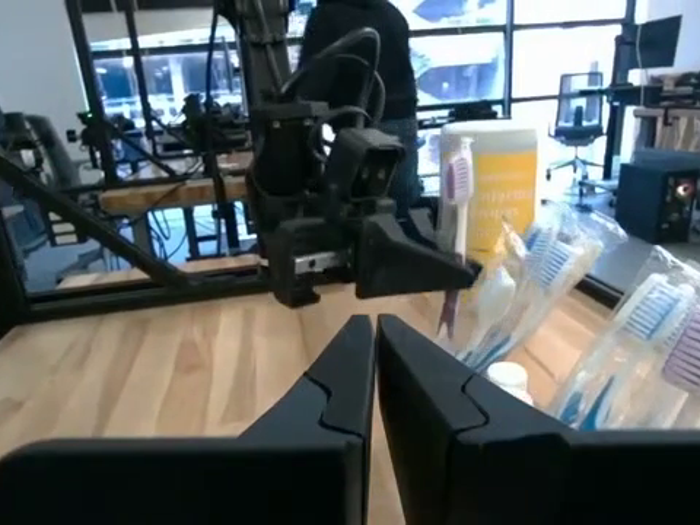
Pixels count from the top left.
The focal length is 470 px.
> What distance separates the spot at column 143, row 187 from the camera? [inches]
The spot at column 143, row 187 sits about 61.9 in away.
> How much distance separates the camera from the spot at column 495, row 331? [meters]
Its depth is about 0.278 m.
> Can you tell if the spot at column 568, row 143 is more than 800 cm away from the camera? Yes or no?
no
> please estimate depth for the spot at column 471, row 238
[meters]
It's about 0.501 m away.
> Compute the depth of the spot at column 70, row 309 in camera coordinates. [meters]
Looks like 0.613 m.
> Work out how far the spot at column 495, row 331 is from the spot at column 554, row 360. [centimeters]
~21.2 cm
